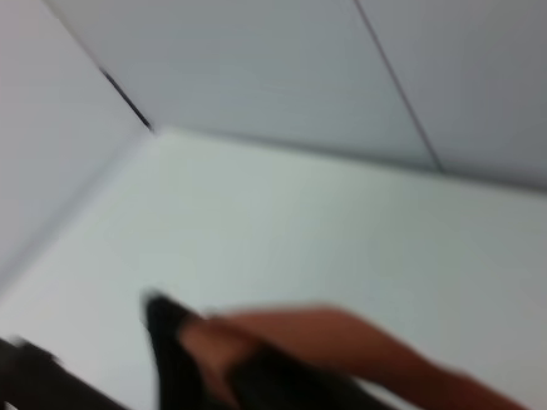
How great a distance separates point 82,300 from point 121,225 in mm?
95

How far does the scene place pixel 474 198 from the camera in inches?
21.80

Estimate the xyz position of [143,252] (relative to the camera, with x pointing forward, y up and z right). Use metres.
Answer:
(0.731, -0.046, -0.124)

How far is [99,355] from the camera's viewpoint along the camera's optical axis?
0.66 metres

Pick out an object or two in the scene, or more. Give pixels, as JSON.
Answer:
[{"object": "handle", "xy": [402, 362]}]

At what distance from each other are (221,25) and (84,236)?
296 mm

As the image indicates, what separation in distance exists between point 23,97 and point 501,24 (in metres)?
0.54

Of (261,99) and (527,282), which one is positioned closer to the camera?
(527,282)

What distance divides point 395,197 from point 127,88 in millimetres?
380

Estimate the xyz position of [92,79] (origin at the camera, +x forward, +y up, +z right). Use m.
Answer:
(0.856, 0.138, -0.199)

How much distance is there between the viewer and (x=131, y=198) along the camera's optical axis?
0.81 meters

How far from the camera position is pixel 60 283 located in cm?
76.7

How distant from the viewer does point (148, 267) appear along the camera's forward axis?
708 mm

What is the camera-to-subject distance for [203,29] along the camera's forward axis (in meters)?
0.65

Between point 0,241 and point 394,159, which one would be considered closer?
point 394,159

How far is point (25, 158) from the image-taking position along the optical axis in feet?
2.69

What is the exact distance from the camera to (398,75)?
531 millimetres

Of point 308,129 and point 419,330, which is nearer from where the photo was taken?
point 419,330
